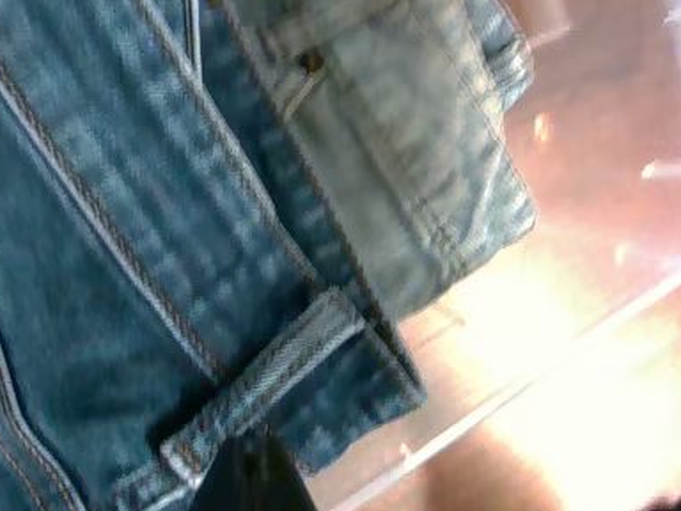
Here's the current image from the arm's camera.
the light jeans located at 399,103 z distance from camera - 0.207 metres
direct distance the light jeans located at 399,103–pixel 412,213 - 0.040 metres
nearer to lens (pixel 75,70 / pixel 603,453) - pixel 75,70
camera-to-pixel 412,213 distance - 0.220 metres
